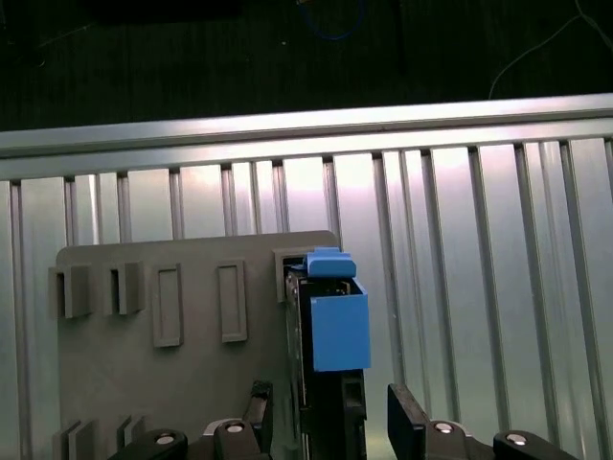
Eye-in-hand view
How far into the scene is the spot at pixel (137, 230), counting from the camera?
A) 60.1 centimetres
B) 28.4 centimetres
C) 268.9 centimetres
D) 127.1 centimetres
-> B
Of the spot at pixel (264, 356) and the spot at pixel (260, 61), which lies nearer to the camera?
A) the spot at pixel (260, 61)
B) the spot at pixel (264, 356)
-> B
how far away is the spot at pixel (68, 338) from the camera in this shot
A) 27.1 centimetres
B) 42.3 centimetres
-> A
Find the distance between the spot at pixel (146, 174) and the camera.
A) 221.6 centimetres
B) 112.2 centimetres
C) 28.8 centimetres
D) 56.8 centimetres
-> C
